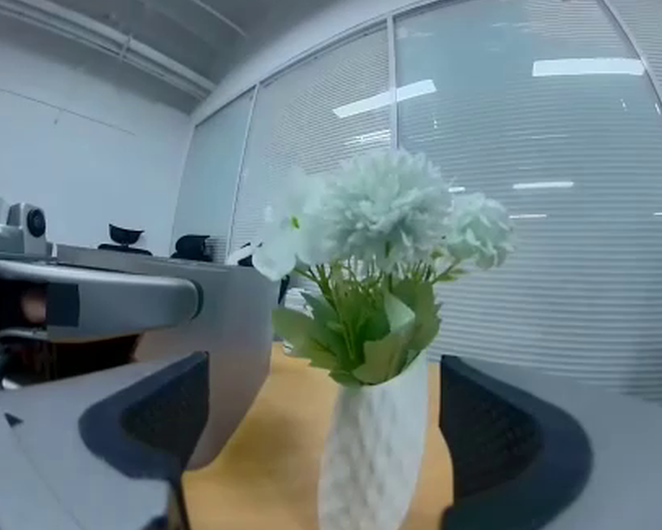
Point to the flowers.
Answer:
[387, 220]

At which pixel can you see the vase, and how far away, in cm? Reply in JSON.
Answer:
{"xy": [374, 465], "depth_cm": 13.6}

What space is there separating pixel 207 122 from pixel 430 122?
2.126 m

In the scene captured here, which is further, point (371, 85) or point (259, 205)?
point (259, 205)

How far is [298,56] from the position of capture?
128.3cm

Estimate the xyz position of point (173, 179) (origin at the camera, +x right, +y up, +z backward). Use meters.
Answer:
(-1.639, 0.859, -2.183)

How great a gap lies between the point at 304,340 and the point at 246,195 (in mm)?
1501

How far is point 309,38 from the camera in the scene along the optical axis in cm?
126.9

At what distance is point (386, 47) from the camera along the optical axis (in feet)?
3.121

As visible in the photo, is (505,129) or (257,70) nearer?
(505,129)

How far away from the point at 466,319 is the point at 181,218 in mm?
2309

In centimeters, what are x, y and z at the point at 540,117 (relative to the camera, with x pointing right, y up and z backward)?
(71.8, 47.7, -59.7)

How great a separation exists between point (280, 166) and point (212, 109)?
1407 mm

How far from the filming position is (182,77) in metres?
1.825

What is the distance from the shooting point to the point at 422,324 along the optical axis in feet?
0.444

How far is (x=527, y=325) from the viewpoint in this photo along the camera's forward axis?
0.633 meters

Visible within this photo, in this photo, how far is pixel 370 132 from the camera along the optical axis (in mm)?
989

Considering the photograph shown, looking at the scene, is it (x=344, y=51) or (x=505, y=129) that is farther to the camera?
(x=344, y=51)

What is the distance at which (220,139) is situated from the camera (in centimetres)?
176.3
